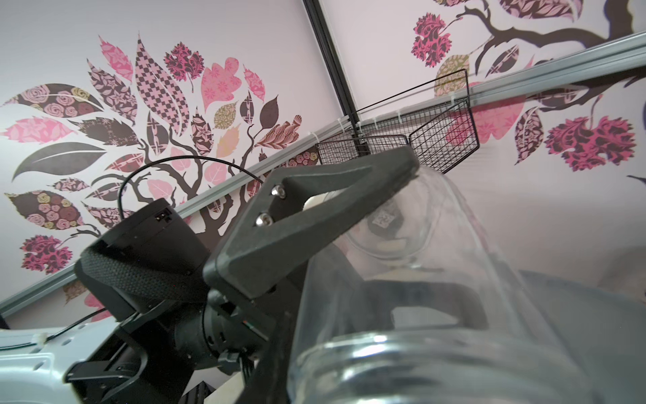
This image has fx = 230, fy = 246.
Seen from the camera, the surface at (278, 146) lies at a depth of 657 mm.
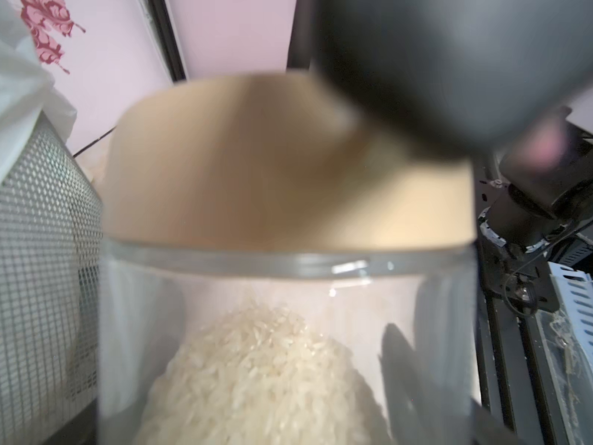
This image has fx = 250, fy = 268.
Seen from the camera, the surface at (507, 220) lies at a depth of 336 mm.
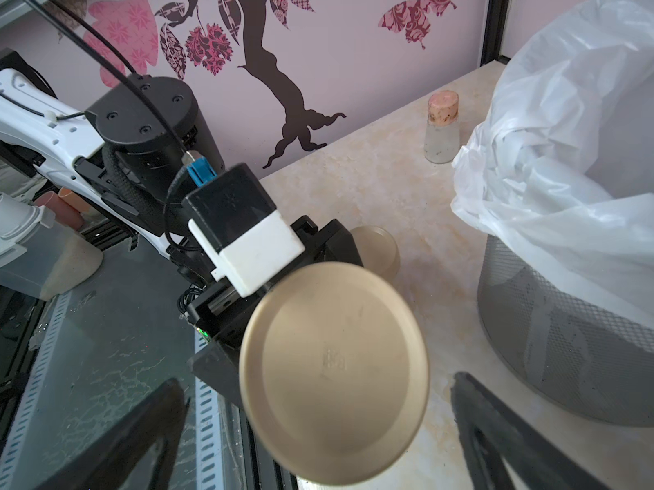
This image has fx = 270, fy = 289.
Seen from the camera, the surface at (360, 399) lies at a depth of 114 mm.
